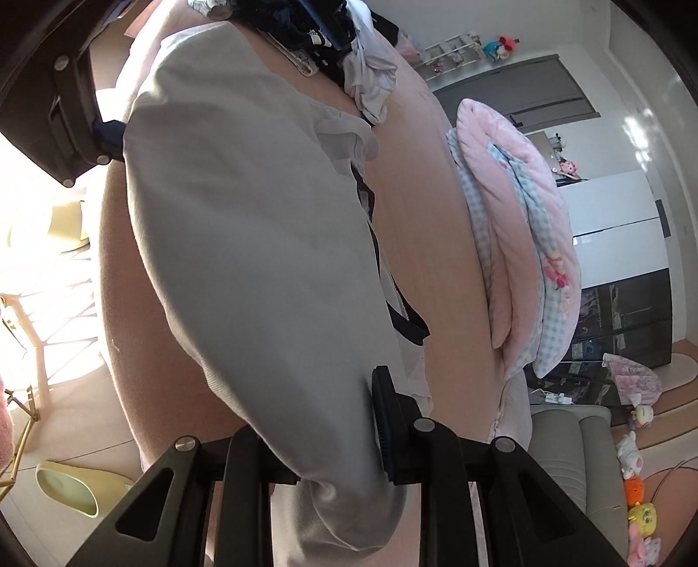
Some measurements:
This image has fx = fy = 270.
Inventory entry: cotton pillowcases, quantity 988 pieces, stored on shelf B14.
I'd like to know the distance between point x=145, y=404 and the point seen at x=405, y=322. Give it in centimeters. Leave out the unit. 18.8
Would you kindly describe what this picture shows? A gripper is holding a light grey piece of fabric over a bed with a pink sheet, in a bright room with a folded quilt, a cabinet and some soft toys.
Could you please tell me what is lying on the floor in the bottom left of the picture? It is a pale green slip-on shoe.
Tell me how far into the scene the point seen at x=405, y=322 sits, measured from the camera. Give it in centimeters. Leave out the unit. 21.3
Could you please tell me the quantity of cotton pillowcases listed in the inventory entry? The listed quantity is 988 pieces.
what depth is point x=405, y=211 at
Give it in centimeters. Leave out the unit. 37.8
How far away from the viewer does the grey sofa seen at x=562, y=436 sit in centimeters? Leave out the unit. 87.0
